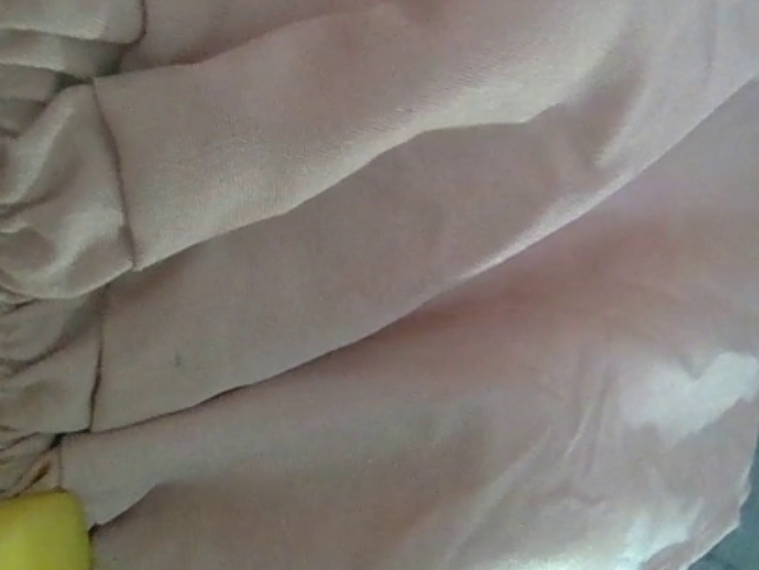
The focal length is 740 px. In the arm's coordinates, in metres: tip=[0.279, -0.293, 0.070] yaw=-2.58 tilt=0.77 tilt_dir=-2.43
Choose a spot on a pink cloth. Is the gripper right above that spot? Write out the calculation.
Pink cloth: at (390, 289)
Spot straight below the gripper: (366, 456)
Offset right in the image ≈ 0.008 m
Offset up in the image ≈ 0.022 m
Image right, in the arm's axes = (cos(yaw), sin(yaw)) = (cos(-2.58), sin(-2.58)) = (-0.846, -0.533)
Image up, in the arm's axes = (-sin(yaw), cos(yaw)) = (0.533, -0.846)
Move = offset right × image right + offset up × image up = 0.008 × (-0.846, -0.533) + 0.022 × (0.533, -0.846) = (0.005, -0.023) m
Goal = tip + move = (0.279, -0.293) + (0.005, -0.023) = (0.284, -0.316) m
Distance to move = √(0.005² + (-0.023)²) = 0.024 m
Lined up (within 0.02 m)? 0.024 ≥ 0.02, so no
